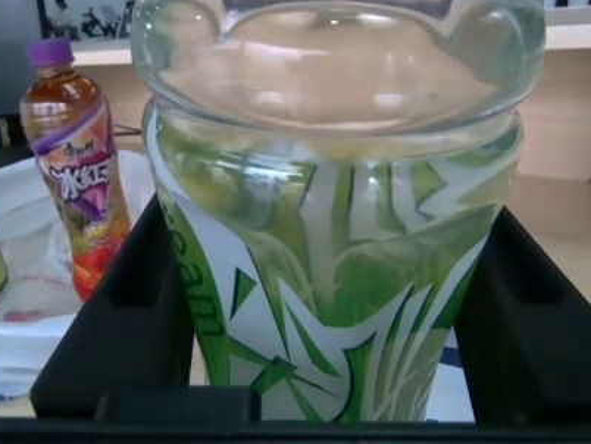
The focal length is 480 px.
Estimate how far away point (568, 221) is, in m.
0.42
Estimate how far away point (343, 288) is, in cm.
7.5
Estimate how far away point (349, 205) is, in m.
0.07
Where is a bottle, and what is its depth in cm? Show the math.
Position in the image: (65, 105)
Opposite edges: (42, 176), (116, 153)
Size in pixels = sqrt((116 - 42)**2 + (176 - 153)**2) = 77 px
True size ~ 5.5 cm
Depth = focal length * true size / size in pixels = 480 * 5.5 / 77 = 34.3 cm
